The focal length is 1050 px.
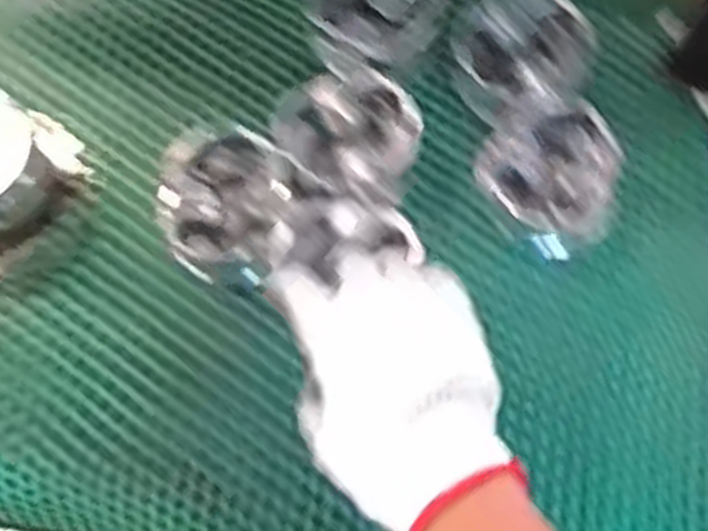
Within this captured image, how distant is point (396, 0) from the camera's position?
69.6cm

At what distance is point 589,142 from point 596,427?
178 mm

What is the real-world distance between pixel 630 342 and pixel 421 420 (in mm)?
247

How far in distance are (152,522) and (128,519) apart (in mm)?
17

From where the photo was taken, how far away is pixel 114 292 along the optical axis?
68.3 cm

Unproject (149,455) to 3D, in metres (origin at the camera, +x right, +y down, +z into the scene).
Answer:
(-0.120, 0.112, 0.662)

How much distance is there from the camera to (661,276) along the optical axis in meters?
0.677

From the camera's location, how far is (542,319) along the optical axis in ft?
2.195

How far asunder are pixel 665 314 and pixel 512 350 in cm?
10.4

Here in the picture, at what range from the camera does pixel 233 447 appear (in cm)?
65.8

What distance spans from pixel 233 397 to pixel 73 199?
175mm

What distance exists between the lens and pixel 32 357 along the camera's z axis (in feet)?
2.222

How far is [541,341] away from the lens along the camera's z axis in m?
0.665

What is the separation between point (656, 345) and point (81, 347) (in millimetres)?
360

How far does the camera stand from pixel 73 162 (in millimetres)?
725

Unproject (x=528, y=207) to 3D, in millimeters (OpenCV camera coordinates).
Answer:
(113, -38, 664)

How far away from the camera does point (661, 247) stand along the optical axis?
0.682 m

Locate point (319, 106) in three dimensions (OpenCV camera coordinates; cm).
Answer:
(-2.1, -10.3, 67.4)
